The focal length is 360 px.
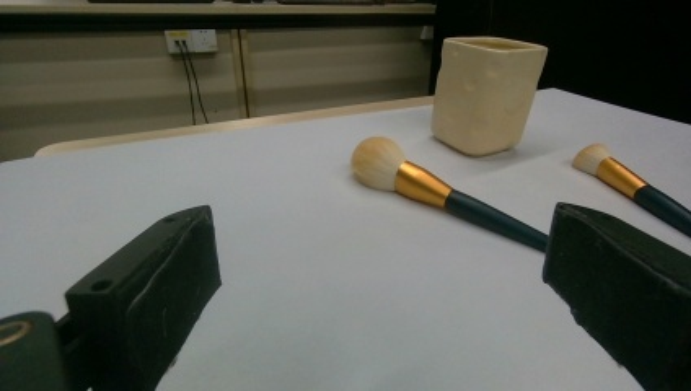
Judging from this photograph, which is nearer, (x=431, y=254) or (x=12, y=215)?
(x=431, y=254)

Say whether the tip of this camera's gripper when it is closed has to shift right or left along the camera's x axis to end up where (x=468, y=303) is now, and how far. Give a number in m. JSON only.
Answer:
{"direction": "right", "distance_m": 0.061}

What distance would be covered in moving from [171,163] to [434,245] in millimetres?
258

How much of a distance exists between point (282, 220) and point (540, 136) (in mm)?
348

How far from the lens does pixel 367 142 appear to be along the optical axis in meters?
0.309

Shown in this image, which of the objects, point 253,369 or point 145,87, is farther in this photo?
point 145,87

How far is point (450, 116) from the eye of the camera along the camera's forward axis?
0.375 m

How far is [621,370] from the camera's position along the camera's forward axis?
0.558ft

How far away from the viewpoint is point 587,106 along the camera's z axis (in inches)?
21.90

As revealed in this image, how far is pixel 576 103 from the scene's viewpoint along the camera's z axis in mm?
572

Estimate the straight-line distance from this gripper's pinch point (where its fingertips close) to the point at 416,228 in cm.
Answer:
15.8

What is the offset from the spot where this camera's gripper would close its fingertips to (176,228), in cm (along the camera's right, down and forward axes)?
(-4.7, 0.0, -3.6)

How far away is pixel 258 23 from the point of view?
3.365ft

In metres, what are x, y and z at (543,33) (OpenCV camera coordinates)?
(0.619, -0.510, 1.100)

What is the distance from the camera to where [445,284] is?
0.216m

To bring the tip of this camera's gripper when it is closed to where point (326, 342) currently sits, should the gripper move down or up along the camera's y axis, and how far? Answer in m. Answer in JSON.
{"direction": "down", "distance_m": 0.067}

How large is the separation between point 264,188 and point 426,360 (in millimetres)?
195

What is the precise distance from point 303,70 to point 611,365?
5.116ft

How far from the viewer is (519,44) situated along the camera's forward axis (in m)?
0.371

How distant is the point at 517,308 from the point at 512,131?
0.229 m

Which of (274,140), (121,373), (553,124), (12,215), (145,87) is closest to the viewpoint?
(121,373)

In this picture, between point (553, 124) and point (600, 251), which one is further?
point (553, 124)

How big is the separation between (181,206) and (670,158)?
508mm

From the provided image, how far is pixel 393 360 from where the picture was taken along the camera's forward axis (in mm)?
172

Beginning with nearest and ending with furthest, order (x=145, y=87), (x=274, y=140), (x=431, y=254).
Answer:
(x=431, y=254) < (x=274, y=140) < (x=145, y=87)

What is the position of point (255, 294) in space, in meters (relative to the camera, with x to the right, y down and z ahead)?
(-0.053, 0.057, 0.205)

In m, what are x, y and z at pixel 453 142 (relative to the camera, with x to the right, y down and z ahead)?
(0.117, -0.058, 0.383)
